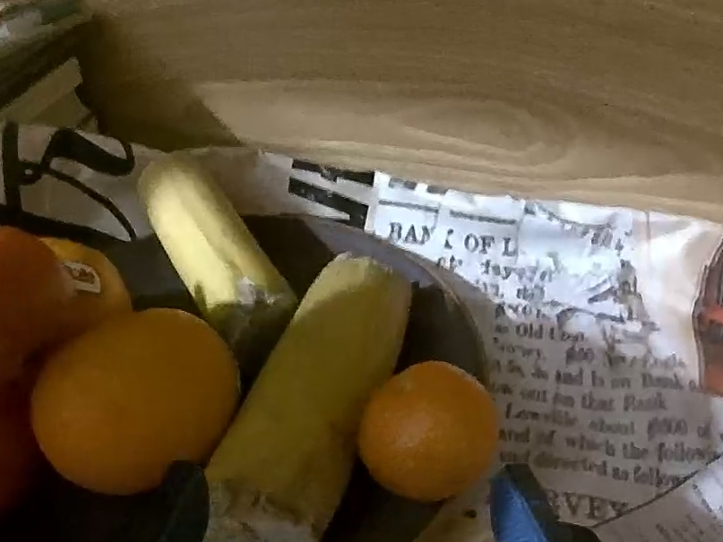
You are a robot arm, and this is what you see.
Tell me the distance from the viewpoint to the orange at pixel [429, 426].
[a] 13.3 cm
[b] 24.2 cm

[a]

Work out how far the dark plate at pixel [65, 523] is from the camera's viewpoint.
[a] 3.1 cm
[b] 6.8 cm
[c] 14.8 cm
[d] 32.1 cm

[c]

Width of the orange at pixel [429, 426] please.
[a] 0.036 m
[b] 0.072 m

[a]

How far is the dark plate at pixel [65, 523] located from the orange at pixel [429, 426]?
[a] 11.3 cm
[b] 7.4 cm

[a]

